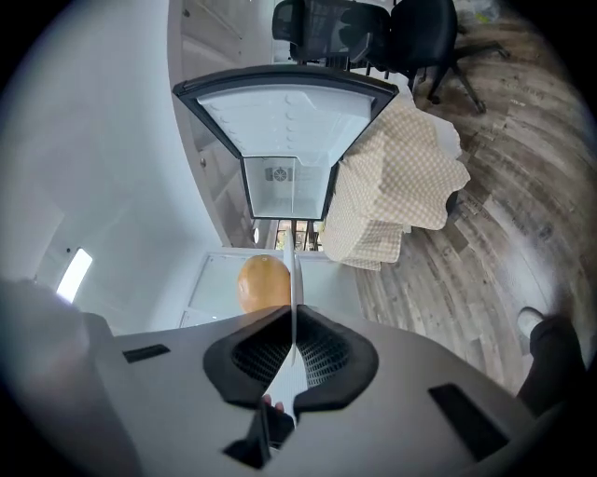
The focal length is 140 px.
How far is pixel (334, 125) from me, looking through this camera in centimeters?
~32.6 cm
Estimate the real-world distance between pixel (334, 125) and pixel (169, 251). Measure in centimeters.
~299.0 cm
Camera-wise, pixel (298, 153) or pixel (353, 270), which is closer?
pixel (298, 153)
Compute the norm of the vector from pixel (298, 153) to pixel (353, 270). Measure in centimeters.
~207.3 cm
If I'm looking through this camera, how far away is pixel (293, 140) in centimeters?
~42.7 cm
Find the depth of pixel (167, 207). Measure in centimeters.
~163.8 cm
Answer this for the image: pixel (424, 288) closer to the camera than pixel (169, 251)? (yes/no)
yes
